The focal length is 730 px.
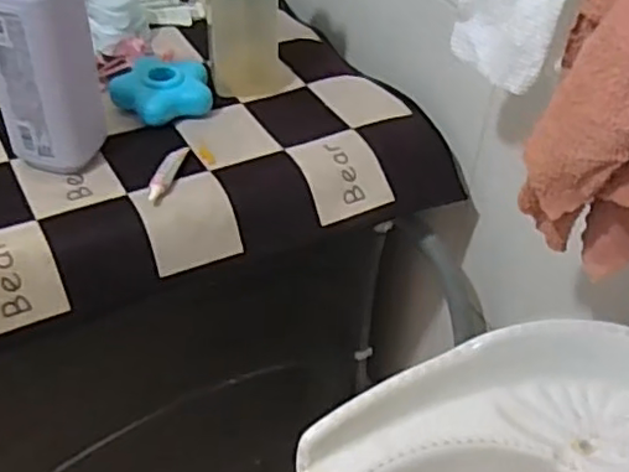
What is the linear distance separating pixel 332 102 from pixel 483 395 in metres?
0.357

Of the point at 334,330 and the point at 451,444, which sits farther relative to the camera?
the point at 334,330

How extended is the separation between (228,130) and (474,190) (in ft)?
0.912

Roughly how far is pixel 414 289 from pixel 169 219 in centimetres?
43.5

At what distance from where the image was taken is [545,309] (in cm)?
75.6

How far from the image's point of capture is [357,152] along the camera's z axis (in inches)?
29.10

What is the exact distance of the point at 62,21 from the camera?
609mm

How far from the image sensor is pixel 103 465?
35.43 inches

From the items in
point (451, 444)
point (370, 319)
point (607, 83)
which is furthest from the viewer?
point (370, 319)

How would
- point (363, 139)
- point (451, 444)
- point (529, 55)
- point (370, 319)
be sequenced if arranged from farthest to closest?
point (370, 319) > point (363, 139) > point (451, 444) > point (529, 55)

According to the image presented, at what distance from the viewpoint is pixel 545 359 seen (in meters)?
0.618

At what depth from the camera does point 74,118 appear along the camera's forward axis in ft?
2.145

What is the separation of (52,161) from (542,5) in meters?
0.440

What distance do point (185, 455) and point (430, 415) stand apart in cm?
50.4

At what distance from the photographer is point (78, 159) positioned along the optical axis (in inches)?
26.90

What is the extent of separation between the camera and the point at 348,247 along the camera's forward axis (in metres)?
0.971

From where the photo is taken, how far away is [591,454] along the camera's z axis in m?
0.583

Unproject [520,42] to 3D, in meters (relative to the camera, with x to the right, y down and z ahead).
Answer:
(0.150, -0.140, 0.528)

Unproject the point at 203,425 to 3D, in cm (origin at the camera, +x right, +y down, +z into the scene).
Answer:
(-14.8, 25.4, 98.7)

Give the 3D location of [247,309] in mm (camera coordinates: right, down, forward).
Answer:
(-87, 95, 956)

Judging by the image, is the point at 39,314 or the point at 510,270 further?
the point at 510,270

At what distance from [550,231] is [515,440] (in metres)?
0.174

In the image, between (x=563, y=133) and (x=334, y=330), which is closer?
(x=563, y=133)
